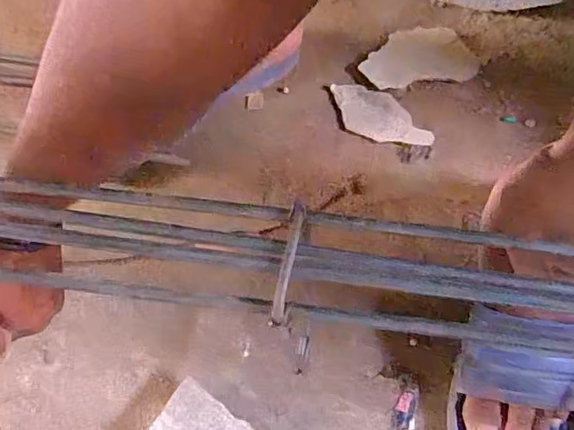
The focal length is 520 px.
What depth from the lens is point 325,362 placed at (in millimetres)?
416

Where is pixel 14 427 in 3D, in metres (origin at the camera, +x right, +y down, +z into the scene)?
(-0.216, 0.172, 0.414)

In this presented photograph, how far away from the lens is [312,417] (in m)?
0.396

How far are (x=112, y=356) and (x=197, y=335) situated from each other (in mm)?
73

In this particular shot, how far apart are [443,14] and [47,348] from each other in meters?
0.537

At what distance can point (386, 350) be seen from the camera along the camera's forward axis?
0.417 meters

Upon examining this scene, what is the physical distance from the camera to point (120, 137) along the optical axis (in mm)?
323

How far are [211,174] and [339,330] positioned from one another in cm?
19.8

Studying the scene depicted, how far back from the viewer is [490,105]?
0.542 meters

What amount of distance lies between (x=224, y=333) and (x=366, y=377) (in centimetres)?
12.6

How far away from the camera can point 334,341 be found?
1.383 ft

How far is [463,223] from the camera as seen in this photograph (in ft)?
1.577

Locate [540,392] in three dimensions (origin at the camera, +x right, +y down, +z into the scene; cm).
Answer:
(18.7, 13.1, 35.5)

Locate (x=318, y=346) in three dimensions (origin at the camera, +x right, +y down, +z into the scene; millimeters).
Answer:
(27, 111, 421)

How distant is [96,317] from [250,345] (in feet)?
0.448

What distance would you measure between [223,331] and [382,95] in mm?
289

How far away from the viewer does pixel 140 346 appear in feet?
1.439

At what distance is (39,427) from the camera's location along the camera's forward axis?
41.4 centimetres
